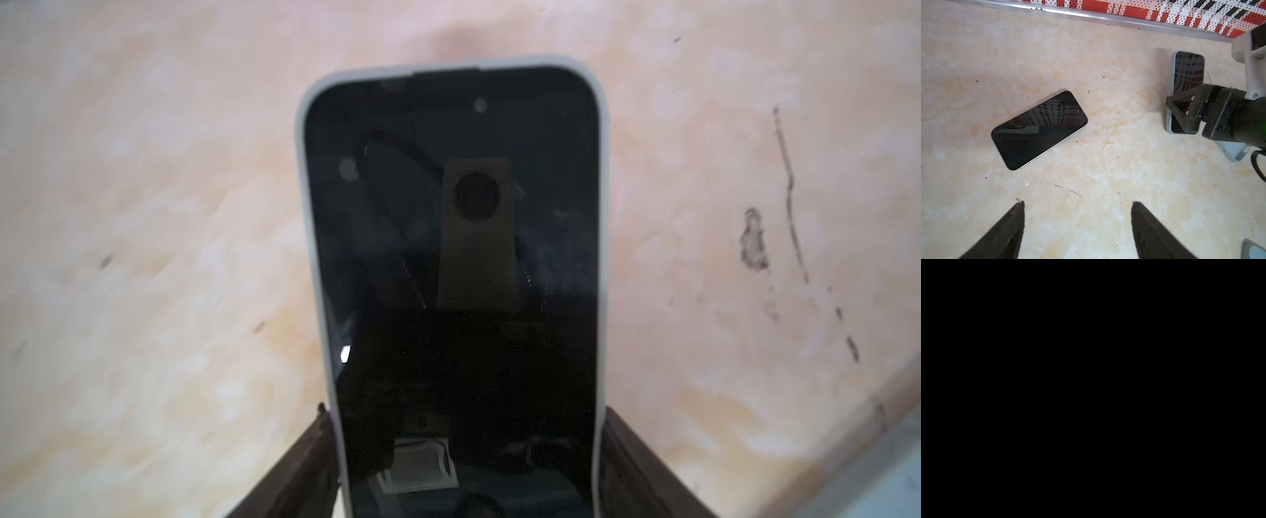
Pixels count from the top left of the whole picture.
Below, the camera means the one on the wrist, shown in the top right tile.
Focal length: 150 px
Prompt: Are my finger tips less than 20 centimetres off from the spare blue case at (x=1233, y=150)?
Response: No.

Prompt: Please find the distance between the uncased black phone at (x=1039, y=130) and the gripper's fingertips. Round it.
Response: 6 inches.

